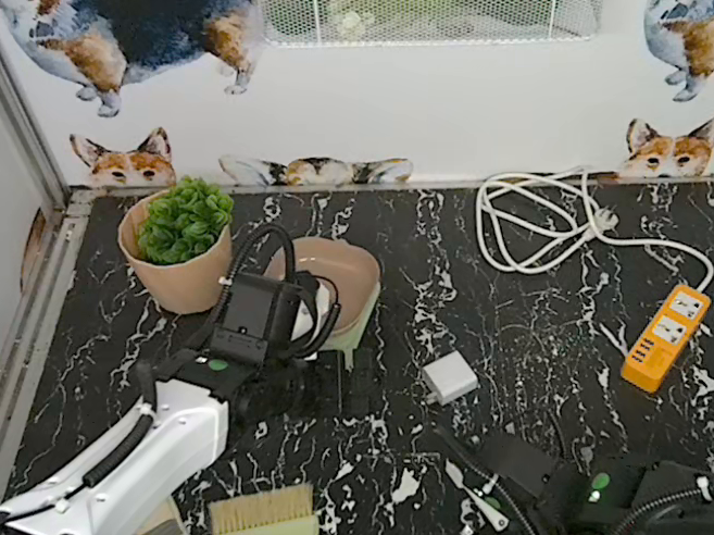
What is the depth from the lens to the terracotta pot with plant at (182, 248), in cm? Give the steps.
Edge pixels: (133, 273), (232, 224)
Actual size ≈ 13.4 cm
Size in pixels = √((232 - 133)² + (273 - 224)²) = 110 px
Focal length ≈ 810 px
Distance = focal length · actual size / size in pixels = 810 · 13.4 / 110 = 98.7 cm
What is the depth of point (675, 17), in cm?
107.1
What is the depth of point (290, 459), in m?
0.962
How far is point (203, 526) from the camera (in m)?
0.905
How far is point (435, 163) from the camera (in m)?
1.260
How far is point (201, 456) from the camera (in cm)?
60.2
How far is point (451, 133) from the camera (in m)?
1.227
